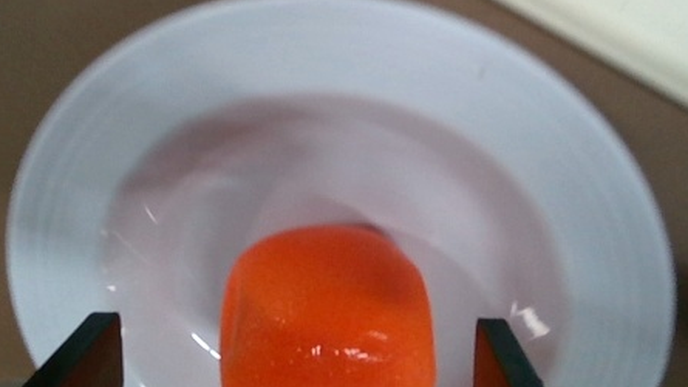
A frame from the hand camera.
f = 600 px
**If the end effector wanted to touch the white plate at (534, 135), how should it shift along each of its own axes? Report lengths in inches.**
2.7 inches to the right, 2.3 inches up and 0.8 inches forward in the hand's frame.

**How far is the orange from the end effector fingertips? Report lengths in inches.**
I estimate 0.4 inches.

